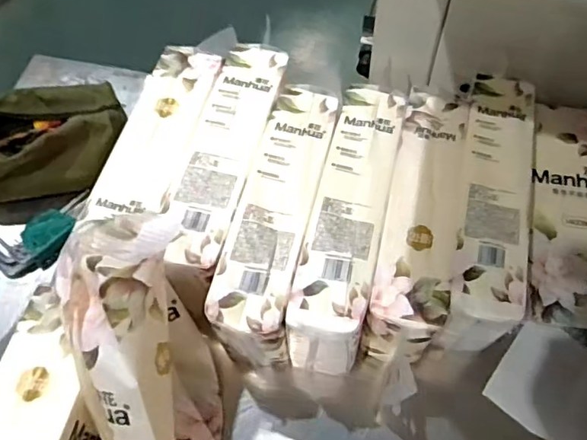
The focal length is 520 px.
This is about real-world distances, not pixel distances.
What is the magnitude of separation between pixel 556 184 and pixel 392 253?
30.1 cm

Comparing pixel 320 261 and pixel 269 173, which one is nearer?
pixel 320 261

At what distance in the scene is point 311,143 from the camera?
68.4 centimetres

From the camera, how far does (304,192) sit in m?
0.65

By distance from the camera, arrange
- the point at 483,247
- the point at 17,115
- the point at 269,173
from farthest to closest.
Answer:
the point at 17,115 → the point at 269,173 → the point at 483,247

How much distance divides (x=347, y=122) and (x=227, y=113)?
0.16 meters

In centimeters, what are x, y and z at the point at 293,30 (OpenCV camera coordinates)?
(1.0, -80.9, 225.3)

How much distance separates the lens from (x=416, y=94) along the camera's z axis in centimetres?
72.0

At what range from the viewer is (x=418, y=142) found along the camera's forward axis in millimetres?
677

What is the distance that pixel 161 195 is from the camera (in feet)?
2.15

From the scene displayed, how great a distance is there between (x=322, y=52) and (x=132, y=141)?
1707 millimetres

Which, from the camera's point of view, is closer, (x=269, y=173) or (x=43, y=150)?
(x=269, y=173)

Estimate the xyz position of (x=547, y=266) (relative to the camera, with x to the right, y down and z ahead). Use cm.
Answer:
(34.8, 6.3, 68.5)

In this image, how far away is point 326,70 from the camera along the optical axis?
2.25 metres

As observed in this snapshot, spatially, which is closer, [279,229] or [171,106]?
[279,229]

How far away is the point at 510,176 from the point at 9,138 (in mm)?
740

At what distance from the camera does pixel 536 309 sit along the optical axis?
2.153 ft

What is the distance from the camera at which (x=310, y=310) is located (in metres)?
0.56

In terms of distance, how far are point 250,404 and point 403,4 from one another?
60.1 cm

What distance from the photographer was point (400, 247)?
609 millimetres

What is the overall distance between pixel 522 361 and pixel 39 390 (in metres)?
0.58

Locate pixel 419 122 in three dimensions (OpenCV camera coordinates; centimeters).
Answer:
(17.1, -13.1, 69.2)

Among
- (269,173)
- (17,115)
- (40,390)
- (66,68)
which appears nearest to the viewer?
(40,390)
